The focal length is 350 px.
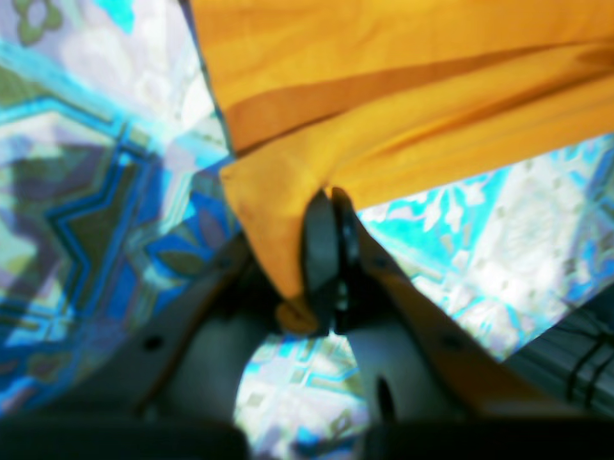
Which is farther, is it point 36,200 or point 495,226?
point 495,226

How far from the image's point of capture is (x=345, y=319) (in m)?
0.101

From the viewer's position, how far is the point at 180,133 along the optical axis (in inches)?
5.02

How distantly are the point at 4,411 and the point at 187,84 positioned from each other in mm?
140

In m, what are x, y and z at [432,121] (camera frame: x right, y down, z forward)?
(0.056, -0.049, 0.156)

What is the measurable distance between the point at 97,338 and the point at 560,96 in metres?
0.244

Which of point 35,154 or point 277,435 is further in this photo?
point 277,435

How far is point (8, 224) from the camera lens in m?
0.115

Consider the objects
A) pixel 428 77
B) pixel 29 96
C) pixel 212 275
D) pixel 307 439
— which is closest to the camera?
pixel 212 275

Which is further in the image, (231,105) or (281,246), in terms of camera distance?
(231,105)

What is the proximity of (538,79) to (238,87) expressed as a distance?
15.0 cm

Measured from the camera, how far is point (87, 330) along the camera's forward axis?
133mm

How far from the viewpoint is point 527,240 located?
0.226m

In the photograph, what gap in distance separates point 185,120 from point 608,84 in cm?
22.2

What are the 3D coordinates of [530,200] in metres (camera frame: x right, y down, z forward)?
(0.141, -0.018, 0.217)

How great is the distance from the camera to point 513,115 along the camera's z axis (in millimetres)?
171

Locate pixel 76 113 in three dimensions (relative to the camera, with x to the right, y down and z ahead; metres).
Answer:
(-0.075, -0.038, 0.114)

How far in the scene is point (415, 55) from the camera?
0.153 meters

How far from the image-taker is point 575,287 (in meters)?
0.260

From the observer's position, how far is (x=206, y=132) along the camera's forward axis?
0.430 ft

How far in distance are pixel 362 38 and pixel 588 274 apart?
0.836 ft

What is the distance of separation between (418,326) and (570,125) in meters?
0.188

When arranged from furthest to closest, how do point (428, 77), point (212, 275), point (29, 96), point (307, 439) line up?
point (307, 439) > point (428, 77) > point (29, 96) > point (212, 275)
